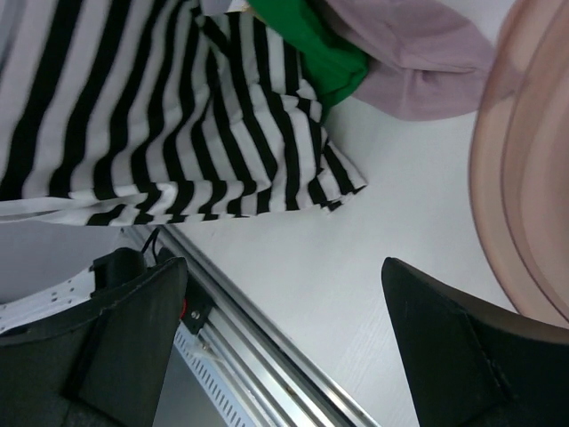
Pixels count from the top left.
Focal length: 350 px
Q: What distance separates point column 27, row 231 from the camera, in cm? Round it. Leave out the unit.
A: 73
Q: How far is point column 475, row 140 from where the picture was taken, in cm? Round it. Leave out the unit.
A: 25
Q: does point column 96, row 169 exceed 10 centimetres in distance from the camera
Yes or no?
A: Yes
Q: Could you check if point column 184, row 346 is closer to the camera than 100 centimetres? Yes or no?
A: Yes
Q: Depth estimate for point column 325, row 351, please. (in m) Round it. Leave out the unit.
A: 0.43
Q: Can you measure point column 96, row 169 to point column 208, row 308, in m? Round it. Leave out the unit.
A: 0.32
